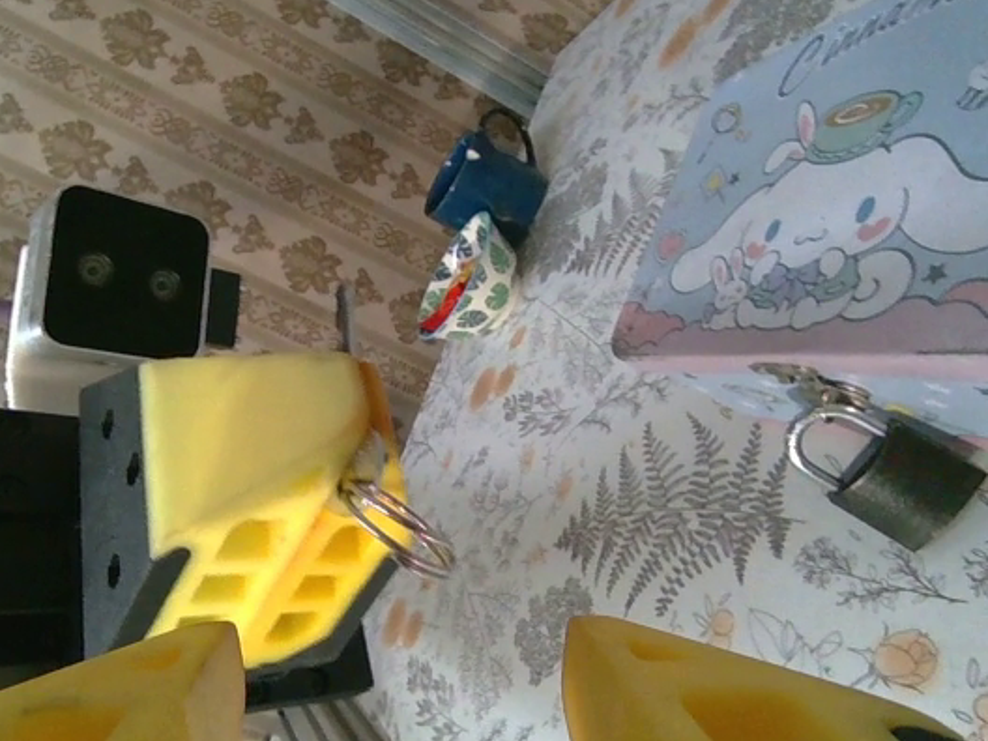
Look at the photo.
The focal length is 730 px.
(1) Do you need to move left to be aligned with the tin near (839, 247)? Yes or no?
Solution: no
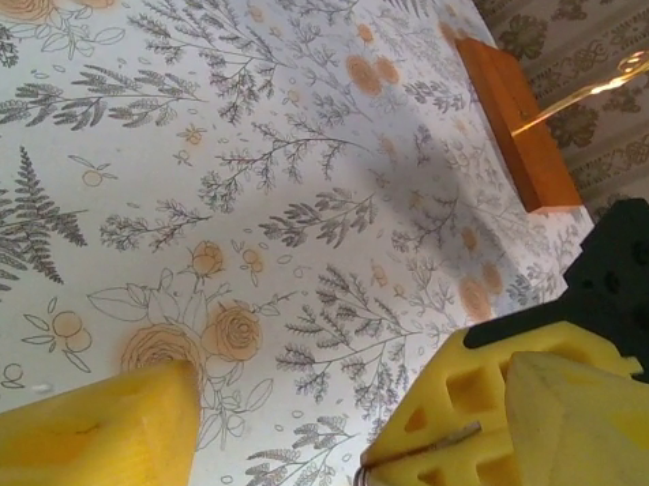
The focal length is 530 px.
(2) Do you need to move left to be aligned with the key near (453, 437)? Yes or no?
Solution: no
